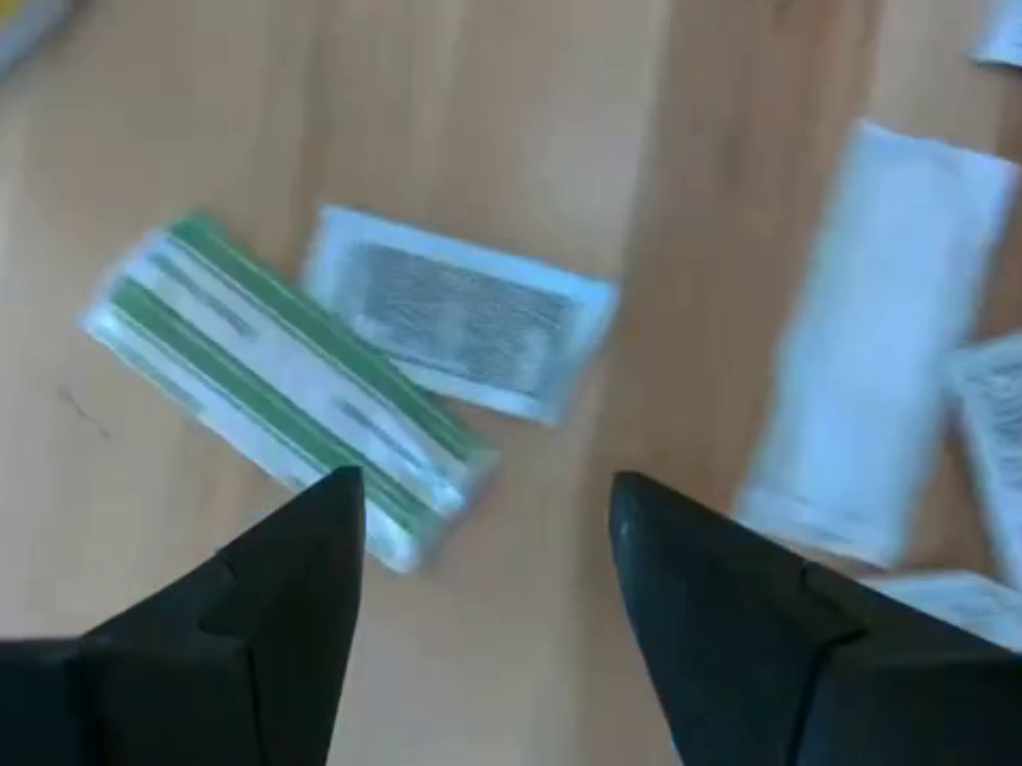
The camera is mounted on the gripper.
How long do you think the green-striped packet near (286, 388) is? It's 92 mm long.
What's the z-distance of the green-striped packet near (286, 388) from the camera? I'd say 147 mm.
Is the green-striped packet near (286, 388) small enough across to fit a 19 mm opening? No.
